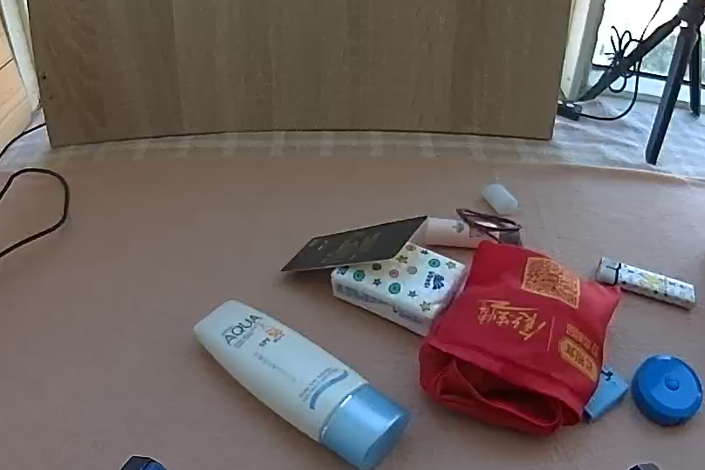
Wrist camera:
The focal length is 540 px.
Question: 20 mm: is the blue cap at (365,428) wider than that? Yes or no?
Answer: Yes.

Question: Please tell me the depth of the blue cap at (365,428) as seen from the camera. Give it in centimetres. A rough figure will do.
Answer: 27 cm.

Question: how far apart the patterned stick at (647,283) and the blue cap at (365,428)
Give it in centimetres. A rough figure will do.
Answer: 25 cm.

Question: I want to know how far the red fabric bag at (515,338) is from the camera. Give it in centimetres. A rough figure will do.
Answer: 30 cm.

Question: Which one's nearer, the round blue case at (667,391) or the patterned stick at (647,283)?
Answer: The round blue case.

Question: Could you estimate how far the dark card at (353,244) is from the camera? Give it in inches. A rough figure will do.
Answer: 14 in.

